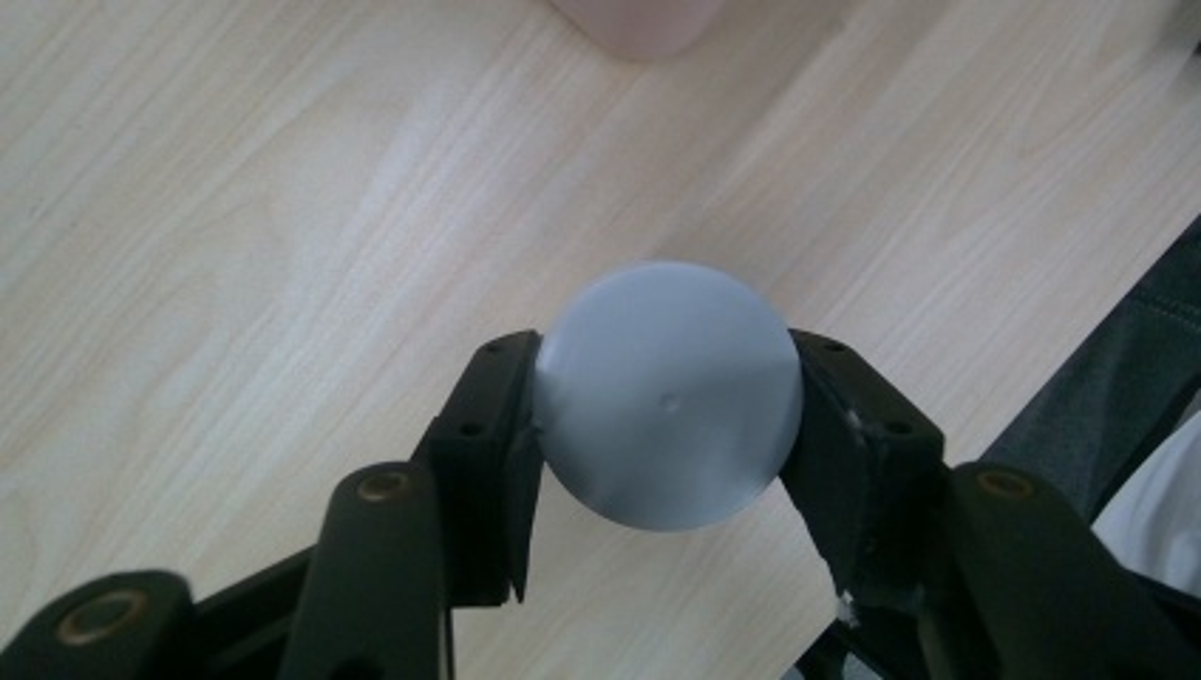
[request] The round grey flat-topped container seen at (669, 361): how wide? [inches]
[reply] 1.6 inches wide.
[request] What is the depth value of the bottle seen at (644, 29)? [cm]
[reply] Depth: 19.8 centimetres.
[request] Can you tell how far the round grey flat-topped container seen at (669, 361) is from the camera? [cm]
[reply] Looks like 9.0 centimetres.
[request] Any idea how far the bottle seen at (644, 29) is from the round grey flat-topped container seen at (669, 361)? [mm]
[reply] Roughly 150 millimetres.
